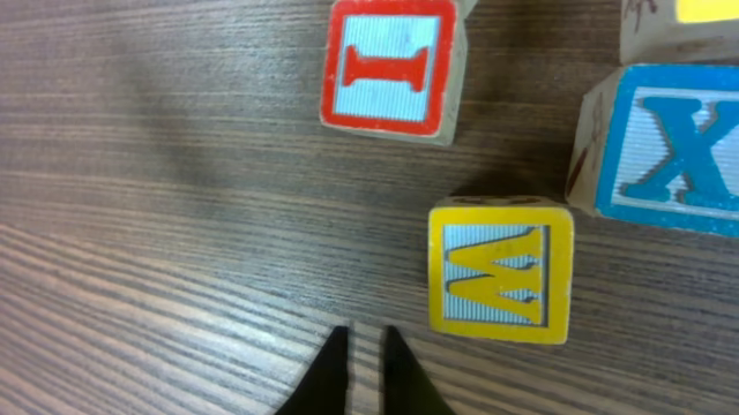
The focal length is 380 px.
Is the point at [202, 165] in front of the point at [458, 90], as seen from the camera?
No
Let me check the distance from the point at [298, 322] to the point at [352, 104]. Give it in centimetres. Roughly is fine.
The distance of the point at [298, 322] from the point at [352, 104] is about 8 cm.
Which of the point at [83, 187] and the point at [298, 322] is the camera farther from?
Of the point at [83, 187] and the point at [298, 322], the camera is farther from the point at [83, 187].
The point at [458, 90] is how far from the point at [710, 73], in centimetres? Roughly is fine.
The direct distance between the point at [710, 73] and the point at [458, 90] works out to 5 cm.
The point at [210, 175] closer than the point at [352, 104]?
No
